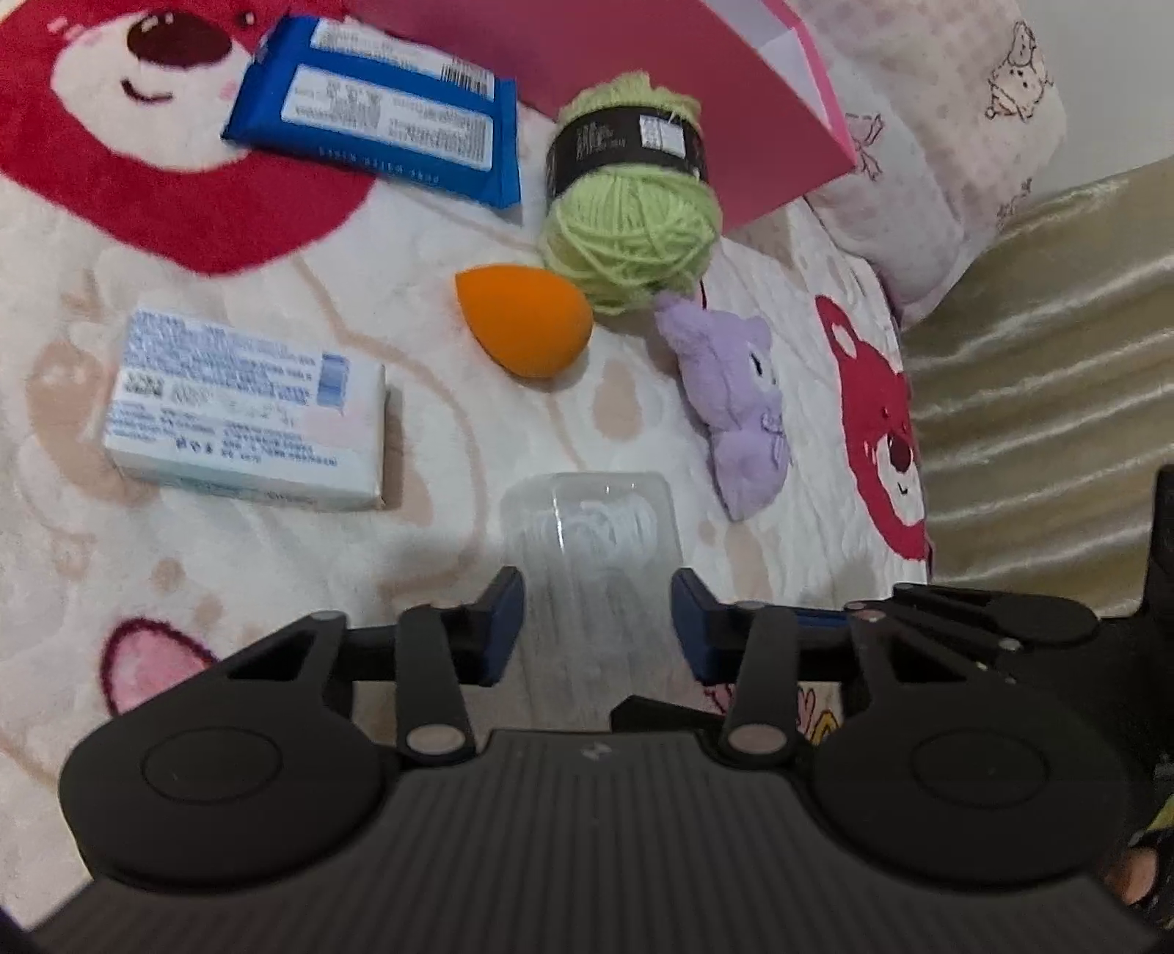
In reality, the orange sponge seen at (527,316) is 45 mm wide.
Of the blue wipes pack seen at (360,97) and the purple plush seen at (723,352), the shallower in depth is the blue wipes pack.
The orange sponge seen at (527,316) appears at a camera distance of 186 mm.
